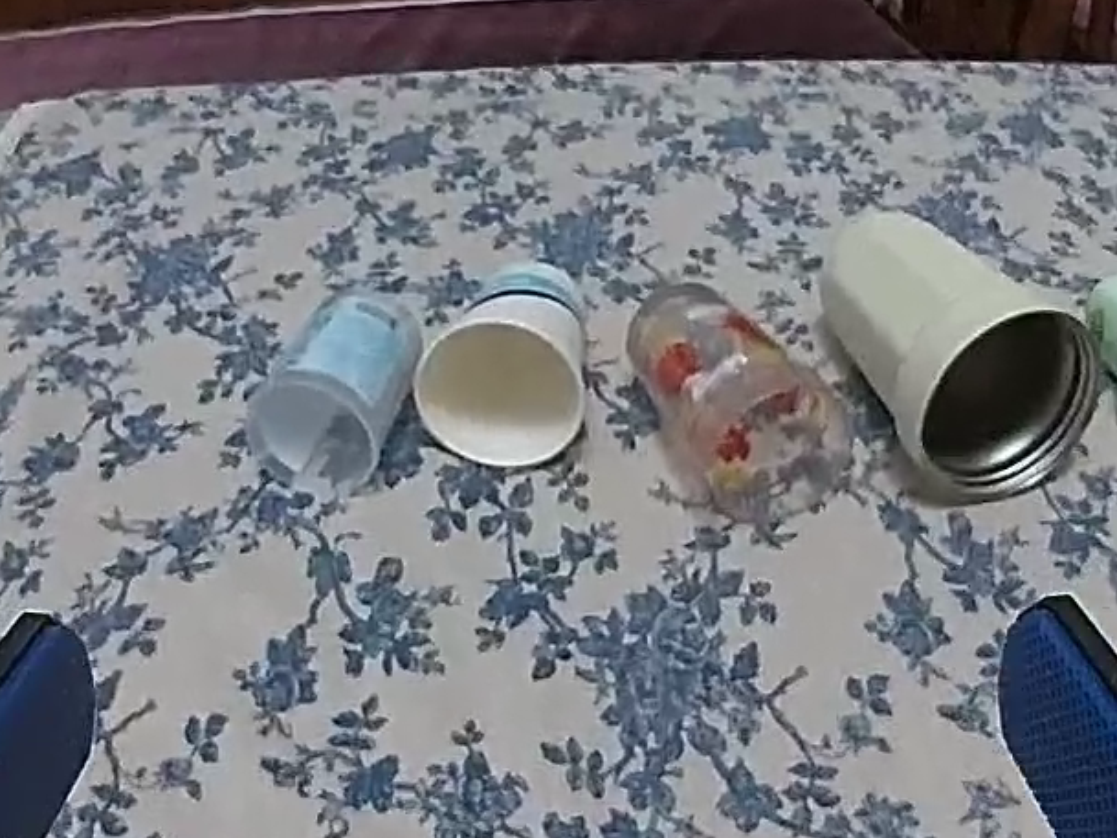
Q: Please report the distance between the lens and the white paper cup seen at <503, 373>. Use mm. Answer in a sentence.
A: The camera sees the white paper cup seen at <503, 373> at a depth of 468 mm.
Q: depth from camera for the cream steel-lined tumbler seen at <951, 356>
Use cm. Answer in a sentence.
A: In camera coordinates, the cream steel-lined tumbler seen at <951, 356> has a depth of 41.7 cm.
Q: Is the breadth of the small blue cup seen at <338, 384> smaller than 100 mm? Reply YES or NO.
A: YES.
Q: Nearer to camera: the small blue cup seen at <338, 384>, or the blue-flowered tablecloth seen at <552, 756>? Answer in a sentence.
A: In the depth comparison of the small blue cup seen at <338, 384> and the blue-flowered tablecloth seen at <552, 756>, the closer one is the blue-flowered tablecloth.
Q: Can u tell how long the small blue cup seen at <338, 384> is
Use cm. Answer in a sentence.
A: Based on the photo, the length of the small blue cup seen at <338, 384> is estimated at 8.8 cm.
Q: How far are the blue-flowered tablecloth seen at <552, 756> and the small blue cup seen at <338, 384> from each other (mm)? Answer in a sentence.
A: The estimated distance from the small blue cup seen at <338, 384> to the blue-flowered tablecloth seen at <552, 756> is 173 mm.
